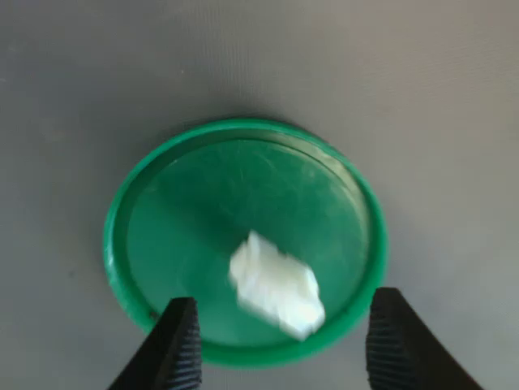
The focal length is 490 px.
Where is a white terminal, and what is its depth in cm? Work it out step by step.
Location: (276, 284)
Endpoints: (230, 258), (324, 319)
Apparent size = √((324 − 230)² + (319 − 258)²) = 112 px
Real size ≈ 3.6 cm
Depth = focal length × real size / apparent size = 490 × 3.6 / 112 = 15.8 cm
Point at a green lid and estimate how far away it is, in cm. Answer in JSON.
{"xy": [243, 187], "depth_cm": 14.8}
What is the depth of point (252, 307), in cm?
15.5
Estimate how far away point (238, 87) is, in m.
0.14
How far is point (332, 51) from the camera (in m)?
0.13
